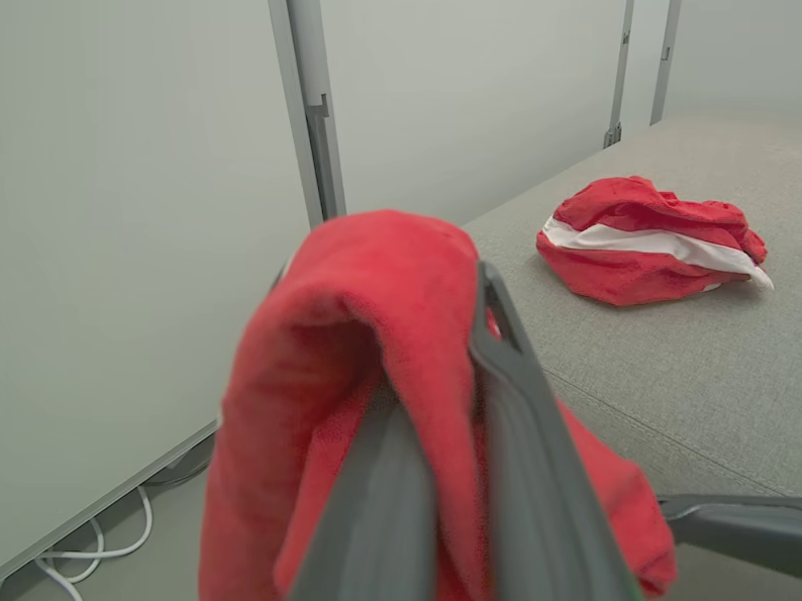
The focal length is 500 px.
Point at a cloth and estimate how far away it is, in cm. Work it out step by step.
Position in the image: (640, 246)
Endpoints: (537, 251), (747, 226)
Apparent size = √((747 − 537)² + (251 − 226)²) = 211 px
True size ≈ 20.1 cm
Depth = focal length × true size ÷ apparent size = 500 × 20.1 ÷ 211 = 47.6 cm
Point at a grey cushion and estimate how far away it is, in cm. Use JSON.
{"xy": [708, 378], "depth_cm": 40.5}
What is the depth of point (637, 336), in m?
0.449
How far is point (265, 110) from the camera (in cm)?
65.7
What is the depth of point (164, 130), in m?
0.562
